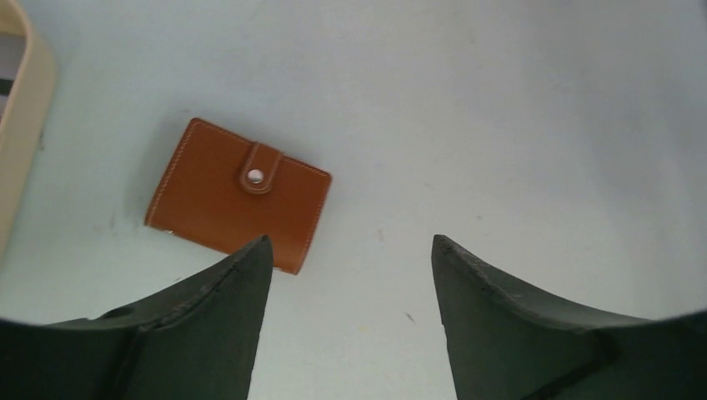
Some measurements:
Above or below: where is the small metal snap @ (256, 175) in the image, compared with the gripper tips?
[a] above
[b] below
a
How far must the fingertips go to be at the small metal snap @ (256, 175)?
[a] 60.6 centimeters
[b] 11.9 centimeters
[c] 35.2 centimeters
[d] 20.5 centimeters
b
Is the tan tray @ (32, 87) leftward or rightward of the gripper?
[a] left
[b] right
a
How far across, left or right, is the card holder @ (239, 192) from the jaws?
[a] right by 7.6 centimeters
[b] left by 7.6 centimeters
b
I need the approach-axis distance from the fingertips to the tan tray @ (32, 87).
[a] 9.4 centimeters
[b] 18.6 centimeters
a
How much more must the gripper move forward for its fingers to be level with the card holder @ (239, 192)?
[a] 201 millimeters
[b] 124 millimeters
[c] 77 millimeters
c
